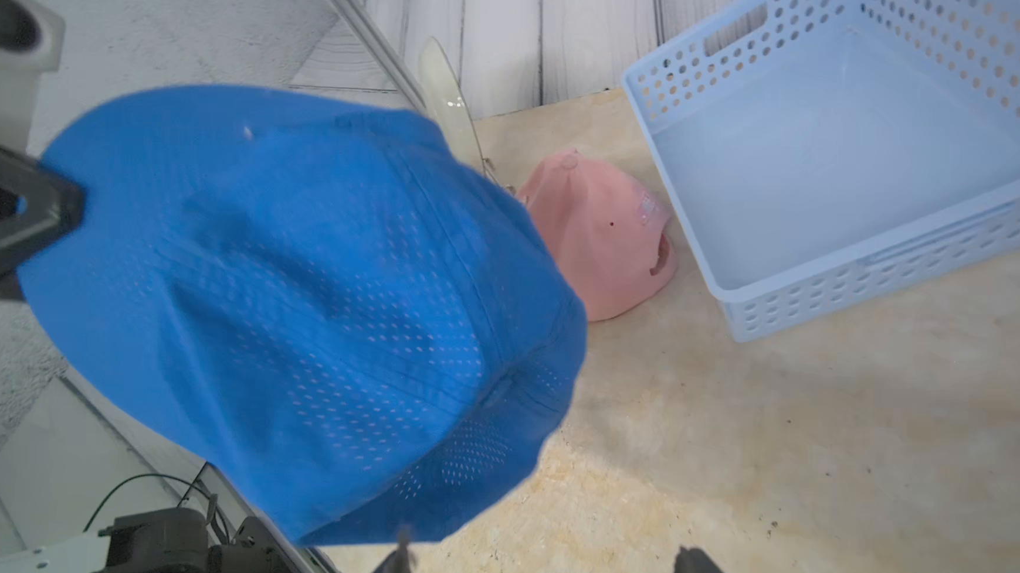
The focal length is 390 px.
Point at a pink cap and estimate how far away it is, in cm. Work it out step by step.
Location: (602, 238)
Edges: (561, 152), (647, 298)
Apparent size = sqrt((647 - 561)^2 + (298 - 152)^2) = 169 px
Physical size ≈ 14.8 cm
Distance from the camera = focal length * physical size / apparent size = 390 * 14.8 / 169 = 34.2 cm
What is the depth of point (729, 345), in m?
0.319
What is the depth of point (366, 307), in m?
0.108
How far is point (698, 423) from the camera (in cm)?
30.5
